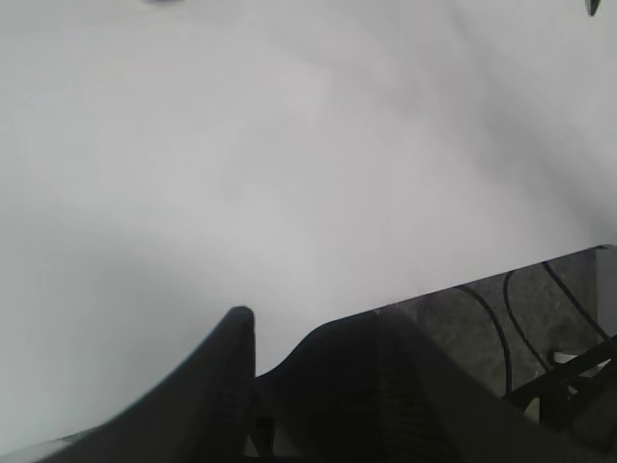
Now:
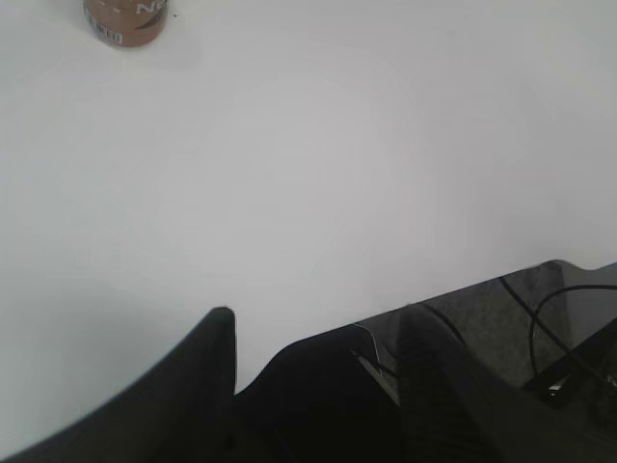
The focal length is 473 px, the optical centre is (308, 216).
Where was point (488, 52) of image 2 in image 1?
[553, 13]
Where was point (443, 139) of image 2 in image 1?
[497, 111]
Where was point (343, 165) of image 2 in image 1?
[386, 138]
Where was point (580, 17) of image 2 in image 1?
out of view
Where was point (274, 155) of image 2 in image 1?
[313, 126]
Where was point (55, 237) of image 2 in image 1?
[85, 210]
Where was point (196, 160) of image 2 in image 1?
[230, 130]
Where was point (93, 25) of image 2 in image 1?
out of view
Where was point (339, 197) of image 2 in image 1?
[380, 173]
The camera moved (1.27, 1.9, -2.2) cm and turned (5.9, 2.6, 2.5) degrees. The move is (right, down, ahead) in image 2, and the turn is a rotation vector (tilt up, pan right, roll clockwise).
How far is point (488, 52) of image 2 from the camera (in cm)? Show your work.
In image 1: (553, 13)
Lens distortion: small
Corrected for the turn = (553, 13) rotated by (-5.9, -2.6, -2.5) degrees = (510, 63)
Disparity in x = 510 - 488 = 22 px
Pixels from centre = 510 - 308 = 202 px
Depth = (focal length * move right - pixels from centre * move ahead) / disparity = (473 * 1.27 - 202 * (-2.2)) / 22 = (600.71 - (-444.4)) / 22 = 1045.11 / 22 = 47.5 cm
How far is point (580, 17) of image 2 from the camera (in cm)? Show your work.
In image 1: out of view, so can't triangulate
Depth by eye ~ 53.5 cm
